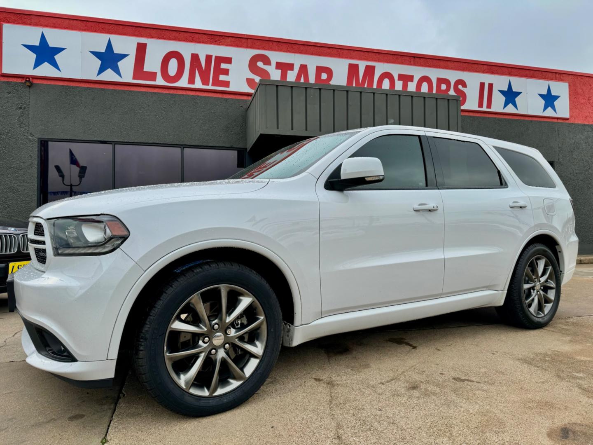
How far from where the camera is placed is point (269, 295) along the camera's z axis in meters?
2.29

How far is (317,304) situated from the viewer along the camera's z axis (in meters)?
2.48

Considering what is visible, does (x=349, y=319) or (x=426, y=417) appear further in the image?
(x=349, y=319)

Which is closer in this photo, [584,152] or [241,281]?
[241,281]

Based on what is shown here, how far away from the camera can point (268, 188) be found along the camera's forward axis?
244 centimetres

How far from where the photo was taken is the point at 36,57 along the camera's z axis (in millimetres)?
7758

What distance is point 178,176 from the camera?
8359 mm

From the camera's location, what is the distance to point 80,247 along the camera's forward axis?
196 cm

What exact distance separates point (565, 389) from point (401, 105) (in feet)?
20.2

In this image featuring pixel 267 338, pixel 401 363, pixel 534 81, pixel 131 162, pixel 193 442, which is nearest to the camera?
pixel 193 442

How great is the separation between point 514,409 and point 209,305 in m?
1.76

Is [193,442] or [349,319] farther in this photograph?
[349,319]

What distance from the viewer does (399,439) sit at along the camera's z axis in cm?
191

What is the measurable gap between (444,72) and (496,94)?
5.45 ft

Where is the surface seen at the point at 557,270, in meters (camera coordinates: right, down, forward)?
(2.52, 0.47, 3.89)

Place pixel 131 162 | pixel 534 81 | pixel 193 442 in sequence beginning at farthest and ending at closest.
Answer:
pixel 534 81 > pixel 131 162 > pixel 193 442

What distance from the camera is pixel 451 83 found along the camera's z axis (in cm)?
1009

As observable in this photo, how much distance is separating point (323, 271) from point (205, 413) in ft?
3.33

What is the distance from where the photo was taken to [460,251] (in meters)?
3.09

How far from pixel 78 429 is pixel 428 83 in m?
9.98

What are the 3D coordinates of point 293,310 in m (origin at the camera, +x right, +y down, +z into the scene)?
(-0.02, 0.54, 2.46)

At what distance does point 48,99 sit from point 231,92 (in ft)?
11.6

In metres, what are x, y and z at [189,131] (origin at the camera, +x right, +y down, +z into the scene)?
(-2.24, -1.90, 8.47)
